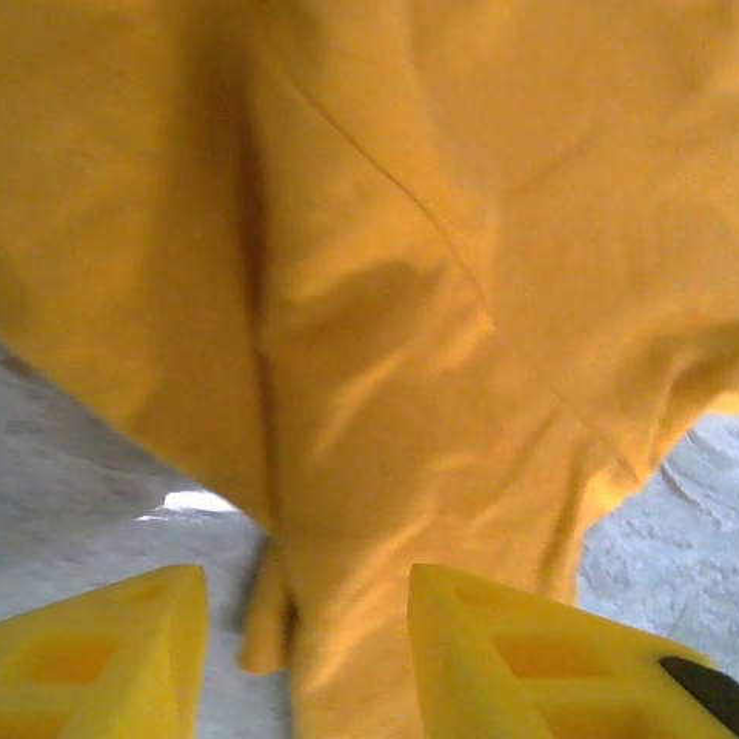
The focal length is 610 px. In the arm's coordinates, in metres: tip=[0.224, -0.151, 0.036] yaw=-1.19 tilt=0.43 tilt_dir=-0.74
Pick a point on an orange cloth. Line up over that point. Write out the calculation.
Orange cloth: pixel (411, 268)
Where the gripper would land: (274, 548)
Error right in the image ≈ 0.022 m
Error up in the image ≈ 0.048 m
Image right, in the arm's axes = (cos(yaw), sin(yaw)) = (cos(-1.19), sin(-1.19)) = (0.372, -0.928)
Image up, in the arm's axes = (-sin(yaw), cos(yaw)) = (0.928, 0.372)
Move = error right × image right + error up × image up = 0.022 × (0.372, -0.928) + 0.048 × (0.928, 0.372) = (0.053, -0.003) m
Goal = tip + move = (0.224, -0.151) + (0.053, -0.003) = (0.277, -0.154) m
Length of the move = √(0.053² + (-0.003)²) = 0.053 m
Lined up before the move (within 0.02 m)? 0.053 ≥ 0.02, so no
